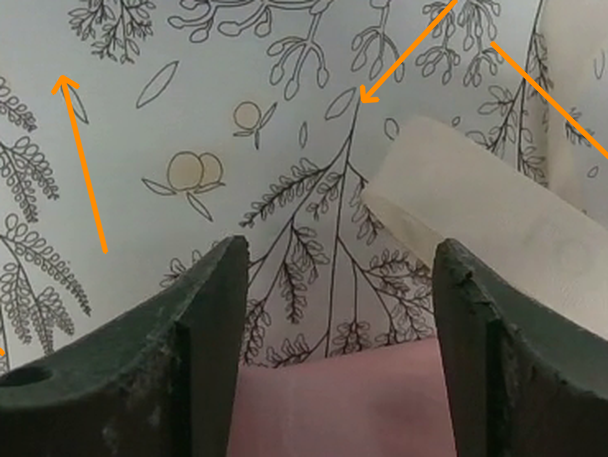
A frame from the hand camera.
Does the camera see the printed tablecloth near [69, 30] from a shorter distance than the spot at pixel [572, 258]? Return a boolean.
true
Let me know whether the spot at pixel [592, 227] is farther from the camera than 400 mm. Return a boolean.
false
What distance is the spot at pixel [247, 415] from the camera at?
160 mm
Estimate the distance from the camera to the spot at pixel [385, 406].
166 mm
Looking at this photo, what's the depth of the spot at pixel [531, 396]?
74 mm
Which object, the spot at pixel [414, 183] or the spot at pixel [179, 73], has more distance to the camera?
the spot at pixel [414, 183]
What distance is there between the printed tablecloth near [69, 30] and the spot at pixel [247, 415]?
98 mm
